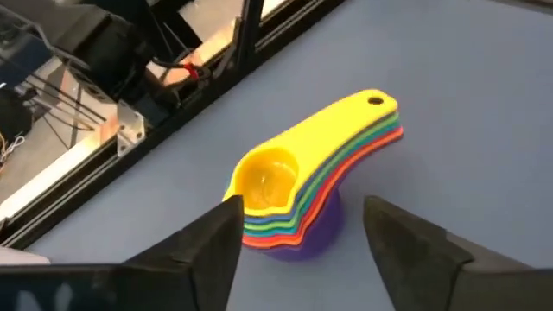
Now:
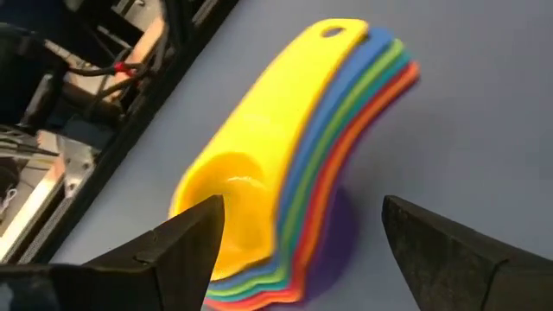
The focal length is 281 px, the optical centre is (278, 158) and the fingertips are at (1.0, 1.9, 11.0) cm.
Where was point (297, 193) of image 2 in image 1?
[314, 186]
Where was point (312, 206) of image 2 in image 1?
[319, 193]
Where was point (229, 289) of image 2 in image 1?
[257, 225]
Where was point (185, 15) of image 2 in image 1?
[250, 42]
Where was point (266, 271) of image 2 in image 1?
[284, 218]
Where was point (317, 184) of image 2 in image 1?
[326, 182]
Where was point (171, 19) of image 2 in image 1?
[239, 42]
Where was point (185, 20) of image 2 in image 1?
[249, 45]
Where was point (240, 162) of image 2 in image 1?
[284, 156]
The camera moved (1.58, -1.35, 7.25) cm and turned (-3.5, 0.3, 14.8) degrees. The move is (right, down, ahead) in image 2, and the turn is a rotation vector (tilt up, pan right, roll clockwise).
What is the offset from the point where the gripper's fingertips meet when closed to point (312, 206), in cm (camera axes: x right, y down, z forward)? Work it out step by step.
Same point in image 1: (319, 193)
Lens distortion: small
Without the rotation = (319, 193) rotated by (3.5, -0.3, -14.8) degrees = (323, 164)
Shift in y = 164 - 206 = -42 px
Pixels from centre = 164 - 158 = 6 px
Depth = (focal length * move down - pixels from centre * move ahead) / shift = (281 * (-1.35) - 6 * 7.25) / (-42) = (-379.35 - 43.5) / (-42) = -422.85 / (-42) = 10.1 cm
Right of the camera = (x - centre x) * depth / focal length = (312 - 278) * 10.1 / 281 = 1.2 cm
Down from the camera = (y - centre y) * depth / focal length = (206 - 158) * 10.1 / 281 = 1.7 cm
Offset = (right, down, depth) - fingertips = (1.2, 1.7, 10.1) - (1.0, 1.9, 11.0) = (0.2, -0.2, -0.9) cm
Between the fingers? yes
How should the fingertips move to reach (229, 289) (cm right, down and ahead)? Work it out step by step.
Same point in image 1: (257, 225)
Lens distortion: small
Without the rotation = (257, 225) rotated by (3.5, -0.3, -14.8) degrees = (271, 211)
Shift in y = 211 - 289 = -78 px
Pixels from centre = 211 - 158 = 53 px
Depth = (focal length * move down - pixels from centre * move ahead) / shift = (281 * (-1.35) - 53 * 7.25) / (-78) = (-379.35 - 384.25) / (-78) = -763.6 / (-78) = 9.8 cm
Right of the camera = (x - centre x) * depth / focal length = (229 - 278) * 9.8 / 281 = -1.7 cm
Down from the camera = (y - centre y) * depth / focal length = (289 - 158) * 9.8 / 281 = 4.6 cm
Offset = (right, down, depth) - fingertips = (-1.7, 4.6, 9.8) - (1.0, 1.9, 11.0) = (-2.7, 2.7, -1.2) cm
Between the fingers? no
